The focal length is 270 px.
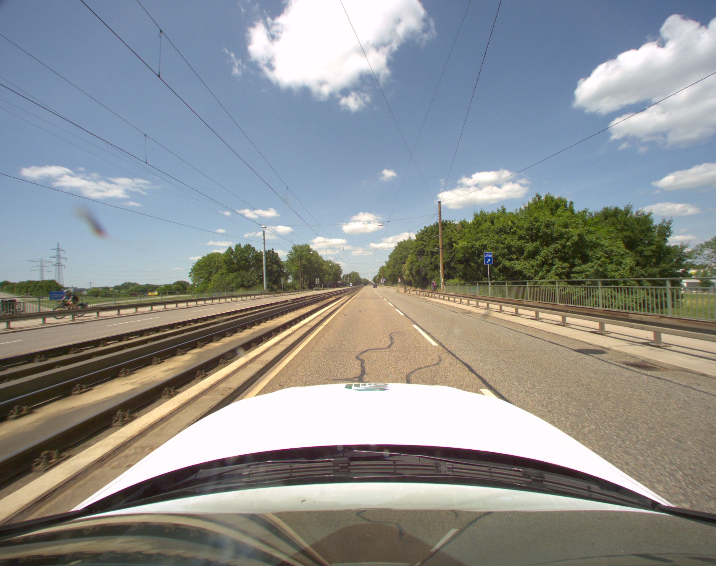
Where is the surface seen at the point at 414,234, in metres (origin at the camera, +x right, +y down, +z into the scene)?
(10.35, -9.22, 53.73)

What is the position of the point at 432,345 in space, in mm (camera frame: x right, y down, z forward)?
(1672, 1499, 6394)

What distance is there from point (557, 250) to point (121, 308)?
31193 mm

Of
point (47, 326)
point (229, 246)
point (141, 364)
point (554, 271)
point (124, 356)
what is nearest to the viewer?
point (141, 364)

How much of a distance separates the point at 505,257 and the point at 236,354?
69.9 feet

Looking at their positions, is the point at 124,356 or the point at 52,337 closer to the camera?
the point at 124,356

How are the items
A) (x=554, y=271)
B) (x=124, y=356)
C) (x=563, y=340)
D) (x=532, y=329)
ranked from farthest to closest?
(x=554, y=271) > (x=532, y=329) > (x=563, y=340) > (x=124, y=356)

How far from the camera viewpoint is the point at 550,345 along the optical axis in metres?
6.24

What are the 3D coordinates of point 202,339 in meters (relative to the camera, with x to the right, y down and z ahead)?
(-4.25, 1.51, 7.09)

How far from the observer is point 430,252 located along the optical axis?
140 ft

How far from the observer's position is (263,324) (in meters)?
10.6

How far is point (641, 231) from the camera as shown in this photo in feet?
109

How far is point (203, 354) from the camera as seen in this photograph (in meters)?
6.11

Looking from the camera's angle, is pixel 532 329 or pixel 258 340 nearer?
pixel 258 340

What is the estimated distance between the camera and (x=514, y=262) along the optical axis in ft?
66.9

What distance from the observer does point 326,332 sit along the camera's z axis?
8461 millimetres

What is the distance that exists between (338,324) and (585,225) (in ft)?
72.3

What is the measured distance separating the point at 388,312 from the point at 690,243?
41455 millimetres

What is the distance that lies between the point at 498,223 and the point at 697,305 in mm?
17319

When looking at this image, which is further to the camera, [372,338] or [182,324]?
[182,324]

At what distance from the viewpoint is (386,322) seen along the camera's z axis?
10142 mm

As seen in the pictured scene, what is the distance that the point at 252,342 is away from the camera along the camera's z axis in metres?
6.60

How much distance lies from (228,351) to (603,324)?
924 centimetres
